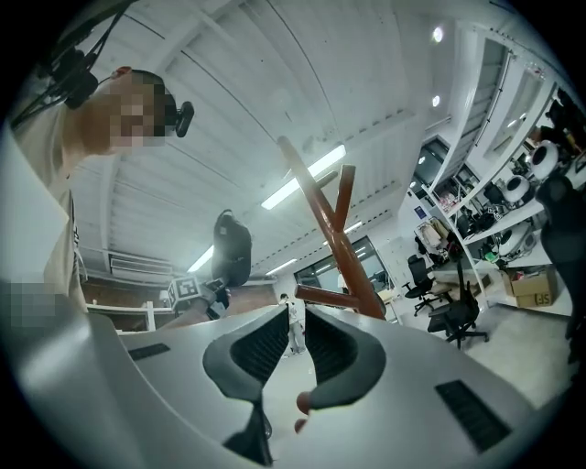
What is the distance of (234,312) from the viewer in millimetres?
3859

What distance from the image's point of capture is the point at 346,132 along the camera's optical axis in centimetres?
149.4

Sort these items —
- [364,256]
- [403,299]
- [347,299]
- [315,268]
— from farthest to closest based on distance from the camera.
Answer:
[315,268]
[364,256]
[403,299]
[347,299]

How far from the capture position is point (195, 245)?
2.404m

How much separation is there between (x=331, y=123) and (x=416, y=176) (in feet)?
18.707

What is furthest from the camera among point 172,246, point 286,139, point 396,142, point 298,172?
point 172,246

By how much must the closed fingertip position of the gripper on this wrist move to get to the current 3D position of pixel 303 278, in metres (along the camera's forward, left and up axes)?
(5.431, -0.273, -1.605)

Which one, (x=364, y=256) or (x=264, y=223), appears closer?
(x=264, y=223)

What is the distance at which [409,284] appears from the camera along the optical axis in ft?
11.375

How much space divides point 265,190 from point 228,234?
1.637 metres

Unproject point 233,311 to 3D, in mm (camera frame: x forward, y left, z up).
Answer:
(3839, 2026, -2350)

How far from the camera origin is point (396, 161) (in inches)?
88.30

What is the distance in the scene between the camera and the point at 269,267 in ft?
15.250

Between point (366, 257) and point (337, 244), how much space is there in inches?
208.65

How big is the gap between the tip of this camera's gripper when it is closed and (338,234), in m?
0.130

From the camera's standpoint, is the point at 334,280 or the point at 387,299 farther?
the point at 334,280

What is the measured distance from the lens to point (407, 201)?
4298 mm

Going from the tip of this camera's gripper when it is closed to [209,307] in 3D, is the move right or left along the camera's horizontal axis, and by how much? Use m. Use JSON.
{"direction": "left", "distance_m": 0.226}

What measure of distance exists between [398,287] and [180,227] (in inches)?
223.04

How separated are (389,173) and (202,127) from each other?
333.0 cm

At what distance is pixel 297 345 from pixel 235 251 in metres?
3.667

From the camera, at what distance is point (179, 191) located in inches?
54.66

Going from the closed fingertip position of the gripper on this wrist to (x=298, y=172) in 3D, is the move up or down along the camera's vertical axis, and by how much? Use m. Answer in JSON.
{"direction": "up", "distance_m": 0.187}

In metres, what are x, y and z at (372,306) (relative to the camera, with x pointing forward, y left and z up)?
(0.157, -0.098, -0.090)

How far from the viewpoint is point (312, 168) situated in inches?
56.41

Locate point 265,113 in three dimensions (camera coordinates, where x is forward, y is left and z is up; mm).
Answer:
(1053, 310, 1208)

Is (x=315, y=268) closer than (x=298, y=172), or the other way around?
(x=298, y=172)
